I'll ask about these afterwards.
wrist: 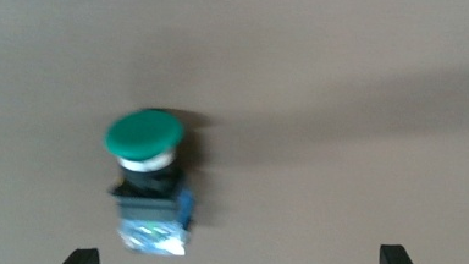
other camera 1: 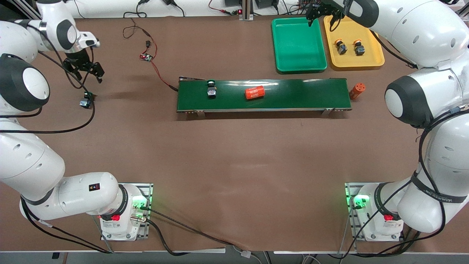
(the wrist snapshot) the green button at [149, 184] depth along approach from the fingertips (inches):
3.2
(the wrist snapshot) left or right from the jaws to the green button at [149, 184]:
left
